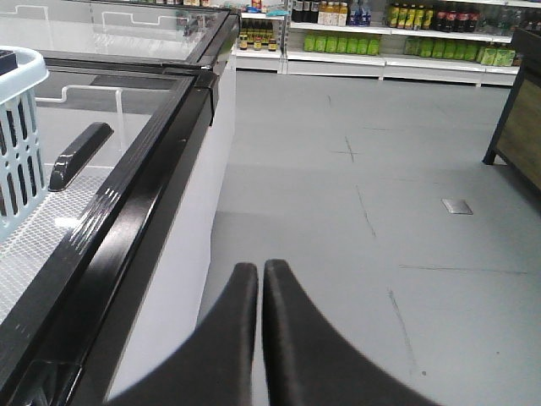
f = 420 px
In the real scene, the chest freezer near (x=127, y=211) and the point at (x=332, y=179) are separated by 184.4 centimeters, point to point.
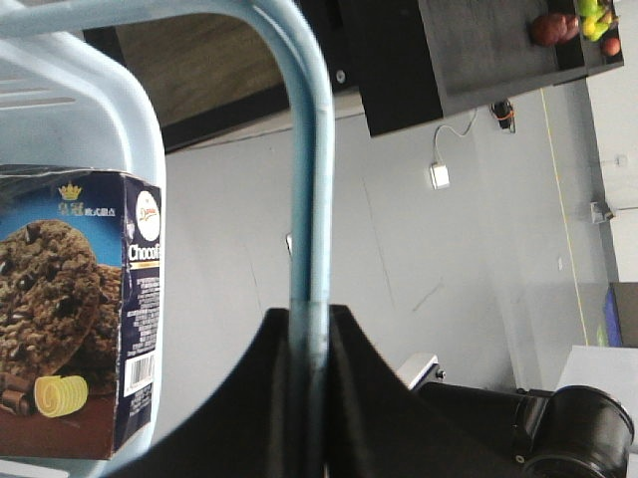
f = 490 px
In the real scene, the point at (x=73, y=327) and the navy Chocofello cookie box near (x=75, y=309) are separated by 0.8 centimeters, point to point.
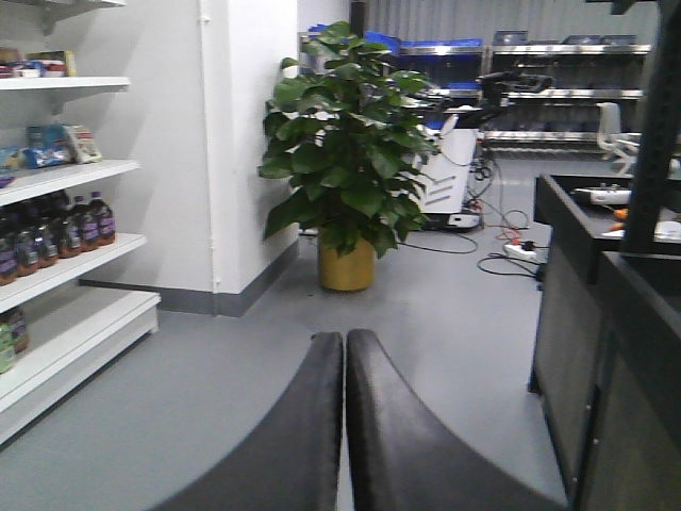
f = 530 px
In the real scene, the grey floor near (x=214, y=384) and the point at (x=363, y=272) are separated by 104.9 centimeters, point to point.
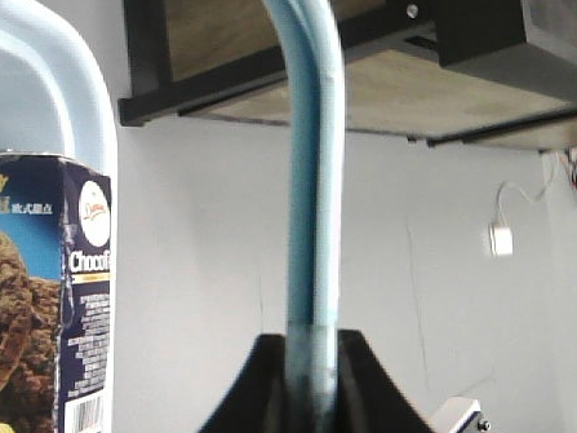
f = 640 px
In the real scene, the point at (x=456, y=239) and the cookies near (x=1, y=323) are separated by 203.2 centimeters, point to point.
